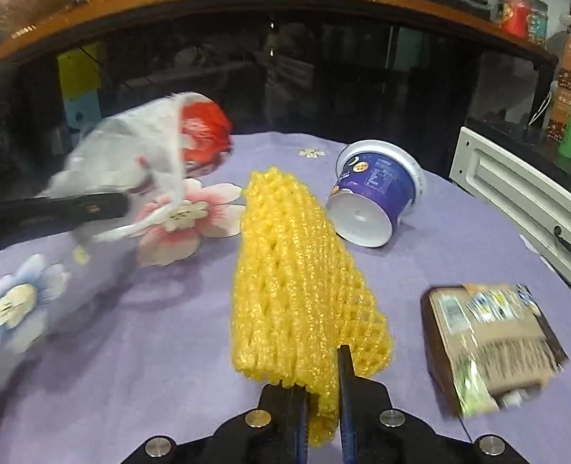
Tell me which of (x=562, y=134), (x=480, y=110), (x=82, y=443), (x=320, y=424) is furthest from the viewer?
(x=480, y=110)

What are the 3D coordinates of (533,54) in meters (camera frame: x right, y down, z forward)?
(0.658, -0.533, 0.606)

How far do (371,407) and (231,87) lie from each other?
1.830m

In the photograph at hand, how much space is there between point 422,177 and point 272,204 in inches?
8.08

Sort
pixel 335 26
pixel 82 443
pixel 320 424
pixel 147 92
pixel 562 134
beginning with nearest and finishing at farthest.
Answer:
pixel 320 424 → pixel 82 443 → pixel 562 134 → pixel 147 92 → pixel 335 26

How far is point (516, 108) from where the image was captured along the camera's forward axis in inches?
34.04

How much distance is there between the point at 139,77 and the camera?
49.41 inches

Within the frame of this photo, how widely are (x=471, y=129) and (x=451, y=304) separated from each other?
25.29 inches

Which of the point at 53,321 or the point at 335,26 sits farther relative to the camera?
the point at 335,26

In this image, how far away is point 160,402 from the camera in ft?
0.554

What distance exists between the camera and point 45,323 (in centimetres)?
21.8

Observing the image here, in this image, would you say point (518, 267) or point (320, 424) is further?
point (518, 267)

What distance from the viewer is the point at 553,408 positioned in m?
0.139

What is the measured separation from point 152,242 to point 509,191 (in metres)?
0.663

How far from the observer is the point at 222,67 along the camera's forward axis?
1629 millimetres

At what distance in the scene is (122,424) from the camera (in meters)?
0.154

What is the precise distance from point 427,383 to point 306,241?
13.5 cm

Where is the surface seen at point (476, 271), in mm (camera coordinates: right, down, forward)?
(172, 32, 256)

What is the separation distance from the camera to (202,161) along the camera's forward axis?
0.220 m

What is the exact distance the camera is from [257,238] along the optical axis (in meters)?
0.111

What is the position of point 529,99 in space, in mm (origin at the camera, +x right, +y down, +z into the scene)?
(776, -476, 787)

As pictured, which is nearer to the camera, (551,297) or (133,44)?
(551,297)

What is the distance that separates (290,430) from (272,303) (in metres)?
0.042
